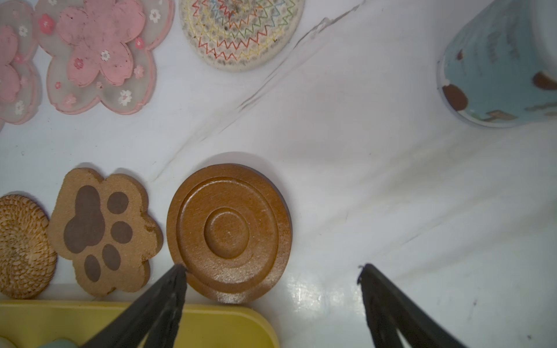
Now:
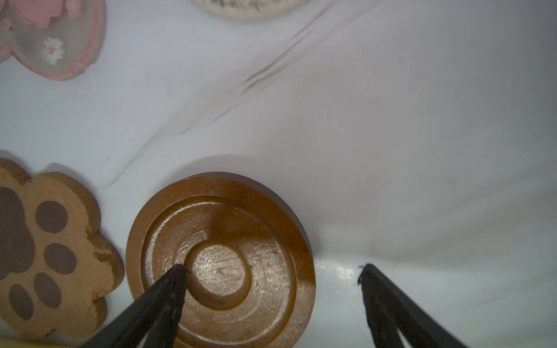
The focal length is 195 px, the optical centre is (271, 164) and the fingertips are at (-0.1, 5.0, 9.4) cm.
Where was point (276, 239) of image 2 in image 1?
[264, 202]
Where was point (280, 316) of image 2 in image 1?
[268, 259]
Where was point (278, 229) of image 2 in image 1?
[264, 195]
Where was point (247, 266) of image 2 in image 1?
[246, 225]
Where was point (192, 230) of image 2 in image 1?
[209, 202]
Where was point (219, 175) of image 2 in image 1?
[225, 164]
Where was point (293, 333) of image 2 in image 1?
[278, 271]
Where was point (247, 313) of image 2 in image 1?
[246, 259]
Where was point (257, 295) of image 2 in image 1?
[252, 246]
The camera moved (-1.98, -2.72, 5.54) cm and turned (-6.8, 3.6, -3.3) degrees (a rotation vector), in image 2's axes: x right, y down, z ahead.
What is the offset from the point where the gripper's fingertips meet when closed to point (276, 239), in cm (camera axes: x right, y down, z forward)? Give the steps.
Match in image 1: (264, 202)
Lens distortion: small
Without the rotation = (264, 202) rotated by (6.8, -3.6, 3.3) degrees = (250, 178)
Disparity in y = 178 − 239 = -61 px
Pixels from centre = 178 − 164 = 14 px
Depth = (focal length × move down − pixels from centre × move ahead) ÷ disparity = (195 × (-2.72) − 14 × 5.54) ÷ (-61) = (-530.4 − 77.56) ÷ (-61) = -607.96 ÷ (-61) = 10.0 cm
Right of the camera ≈ 0.3 cm
Down from the camera ≈ 3.6 cm
From the fingertips = (right, down, depth) − fingertips = (0.3, 3.6, 10.0) − (-0.1, 5.0, 9.4) = (0.4, -1.4, 0.6) cm
Between the fingers? maybe
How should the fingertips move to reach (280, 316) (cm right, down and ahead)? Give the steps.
Match in image 1: (268, 259)
Lens distortion: small
Without the rotation = (268, 259) rotated by (6.8, -3.6, 3.3) degrees = (252, 231)
Disparity in y = 231 − 316 = -85 px
Pixels from centre = 231 − 164 = 67 px
Depth = (focal length × move down − pixels from centre × move ahead) ÷ disparity = (195 × (-2.72) − 67 × 5.54) ÷ (-85) = (-530.4 − 371.18) ÷ (-85) = -901.58 ÷ (-85) = 10.6 cm
Right of the camera ≈ 0.5 cm
Down from the camera ≈ 7.7 cm
From the fingertips = (right, down, depth) − fingertips = (0.5, 7.7, 10.6) − (-0.1, 5.0, 9.4) = (0.6, 2.7, 1.2) cm
Between the fingers? no
